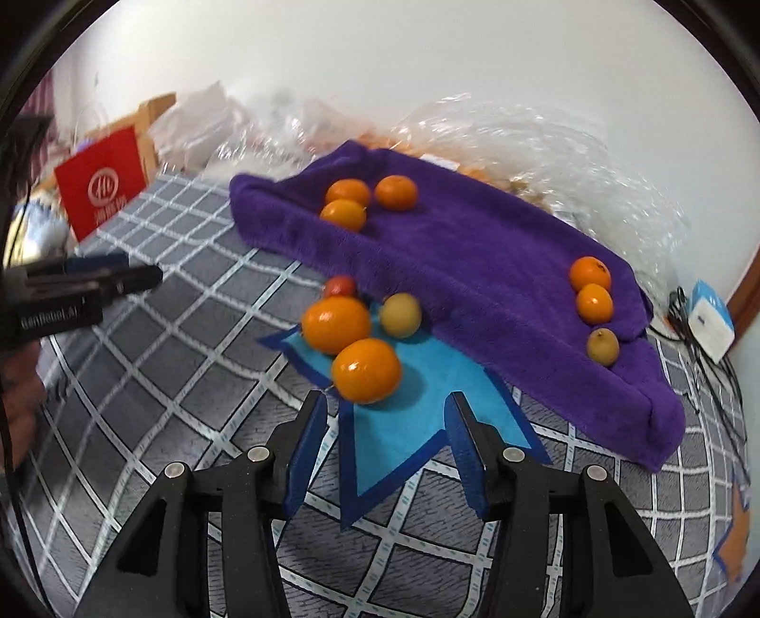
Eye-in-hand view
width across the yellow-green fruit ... 0.026 metres.
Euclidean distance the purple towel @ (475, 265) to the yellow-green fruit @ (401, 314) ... 0.102 metres.
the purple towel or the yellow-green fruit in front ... The yellow-green fruit.
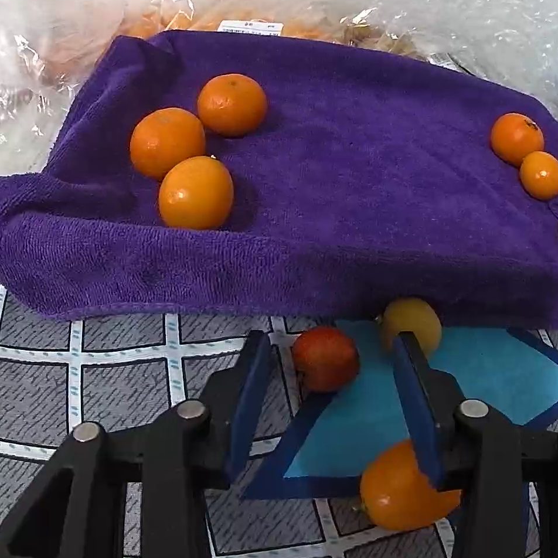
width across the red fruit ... 0.022 metres.
